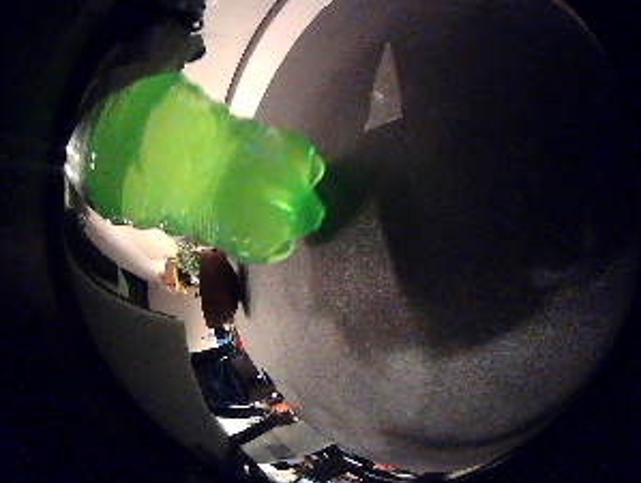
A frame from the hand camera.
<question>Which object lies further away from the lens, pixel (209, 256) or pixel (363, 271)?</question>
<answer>Probably pixel (209, 256).</answer>
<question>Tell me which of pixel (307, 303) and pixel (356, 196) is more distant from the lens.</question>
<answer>Pixel (307, 303) sits farther back.</answer>
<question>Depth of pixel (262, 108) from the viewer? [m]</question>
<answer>Roughly 0.370 meters.</answer>
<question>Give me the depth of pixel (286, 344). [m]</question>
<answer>0.152 meters, roughly.</answer>
